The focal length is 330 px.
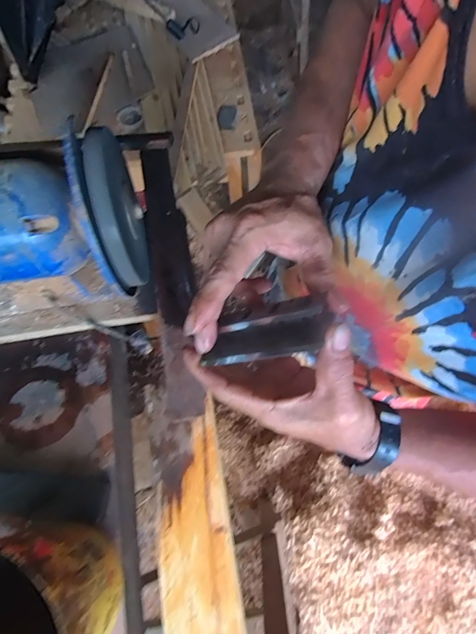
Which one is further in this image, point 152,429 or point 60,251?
point 152,429

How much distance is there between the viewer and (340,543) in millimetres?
929

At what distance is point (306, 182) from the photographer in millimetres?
295

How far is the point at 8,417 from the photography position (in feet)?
1.68

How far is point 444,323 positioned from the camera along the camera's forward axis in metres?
0.20

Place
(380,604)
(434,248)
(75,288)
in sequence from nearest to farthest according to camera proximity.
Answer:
1. (434,248)
2. (75,288)
3. (380,604)

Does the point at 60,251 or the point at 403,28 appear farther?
the point at 60,251

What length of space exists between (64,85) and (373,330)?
1.56 metres

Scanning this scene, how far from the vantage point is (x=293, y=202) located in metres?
0.27

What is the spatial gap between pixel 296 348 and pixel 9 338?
0.49 m

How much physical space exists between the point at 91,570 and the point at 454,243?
1.490 ft

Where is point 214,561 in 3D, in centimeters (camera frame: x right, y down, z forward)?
(-3.0, 34.0, 44.9)

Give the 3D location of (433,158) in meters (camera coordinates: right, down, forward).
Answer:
(0.122, -0.097, 0.201)

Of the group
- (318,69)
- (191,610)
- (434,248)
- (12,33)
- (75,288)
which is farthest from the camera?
(12,33)

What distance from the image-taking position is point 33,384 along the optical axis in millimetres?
526

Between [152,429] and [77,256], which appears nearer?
[77,256]

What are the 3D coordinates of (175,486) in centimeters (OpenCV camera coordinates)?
(-8.8, 25.1, 49.0)

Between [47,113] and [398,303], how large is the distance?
1562 millimetres

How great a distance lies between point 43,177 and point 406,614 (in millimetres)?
1349

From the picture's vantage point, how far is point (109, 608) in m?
0.36

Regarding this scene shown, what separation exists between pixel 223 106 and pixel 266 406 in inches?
51.13

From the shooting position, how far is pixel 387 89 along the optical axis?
0.804 ft

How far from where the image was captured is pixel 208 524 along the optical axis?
1.529 feet
